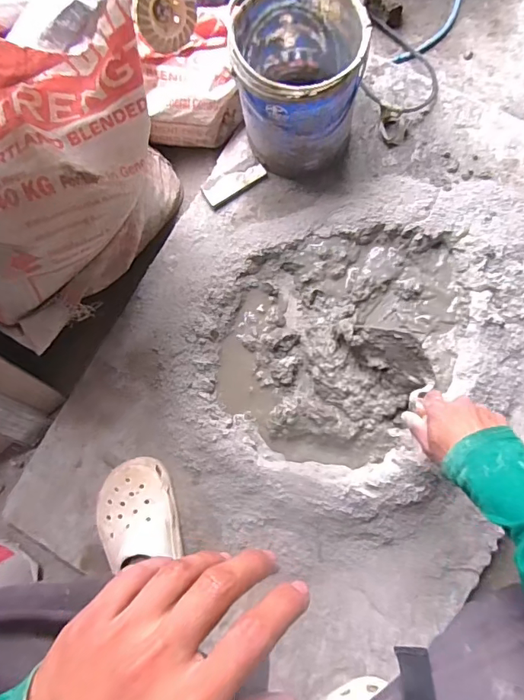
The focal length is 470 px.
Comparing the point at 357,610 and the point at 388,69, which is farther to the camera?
the point at 388,69

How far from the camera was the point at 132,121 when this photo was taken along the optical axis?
503mm

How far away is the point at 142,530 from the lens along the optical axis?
631 mm

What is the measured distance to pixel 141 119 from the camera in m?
0.505

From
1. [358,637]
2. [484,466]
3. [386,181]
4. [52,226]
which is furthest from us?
[386,181]

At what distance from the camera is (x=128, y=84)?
1.582 feet

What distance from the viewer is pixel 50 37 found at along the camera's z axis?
1.211ft

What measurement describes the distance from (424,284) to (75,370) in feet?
1.839

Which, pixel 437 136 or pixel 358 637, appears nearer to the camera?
pixel 358 637

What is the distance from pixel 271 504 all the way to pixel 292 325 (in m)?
0.261

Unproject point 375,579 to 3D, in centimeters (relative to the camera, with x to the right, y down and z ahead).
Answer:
(15.9, 32.0, 64.4)

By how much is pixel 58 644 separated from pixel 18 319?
0.503 m

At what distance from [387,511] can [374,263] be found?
0.357 meters

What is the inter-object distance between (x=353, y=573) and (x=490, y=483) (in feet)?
0.983

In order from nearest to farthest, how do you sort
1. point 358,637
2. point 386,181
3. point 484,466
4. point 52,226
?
point 484,466, point 52,226, point 358,637, point 386,181

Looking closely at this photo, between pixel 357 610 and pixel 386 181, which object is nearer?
pixel 357 610

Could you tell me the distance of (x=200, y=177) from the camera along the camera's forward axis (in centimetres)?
78.6

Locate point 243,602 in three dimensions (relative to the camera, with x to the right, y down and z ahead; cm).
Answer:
(-2.6, 35.2, 65.0)

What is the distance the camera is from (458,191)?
0.711m

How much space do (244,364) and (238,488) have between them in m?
0.176

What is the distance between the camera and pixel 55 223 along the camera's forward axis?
0.535 meters

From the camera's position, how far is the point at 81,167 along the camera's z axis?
0.506m

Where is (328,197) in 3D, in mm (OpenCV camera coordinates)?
(105, -238, 727)
